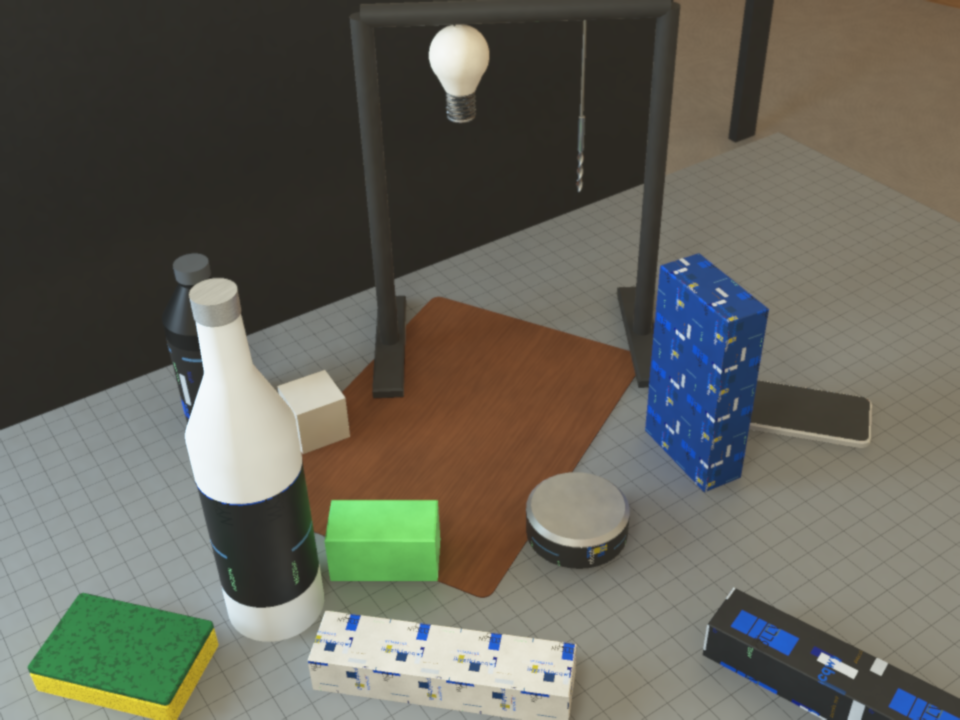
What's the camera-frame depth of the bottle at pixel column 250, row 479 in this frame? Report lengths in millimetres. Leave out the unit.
764
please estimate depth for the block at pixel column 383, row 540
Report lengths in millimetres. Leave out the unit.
881
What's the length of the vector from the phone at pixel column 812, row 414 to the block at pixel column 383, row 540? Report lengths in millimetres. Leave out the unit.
431
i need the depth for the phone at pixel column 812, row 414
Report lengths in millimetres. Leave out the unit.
1051
